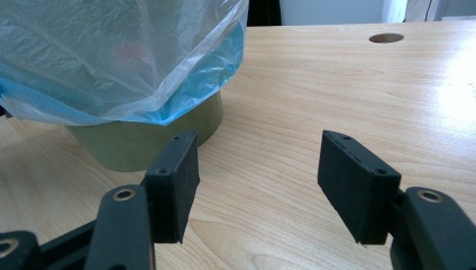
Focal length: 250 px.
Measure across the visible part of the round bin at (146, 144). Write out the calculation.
Physical size ≈ 13.9 cm
Edges: (89, 152), (220, 121)
Size in the image = sqrt((220 - 89)^2 + (152 - 121)^2) = 135 px
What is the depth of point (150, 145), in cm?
23.1
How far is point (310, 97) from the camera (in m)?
0.295
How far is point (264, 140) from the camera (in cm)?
24.7
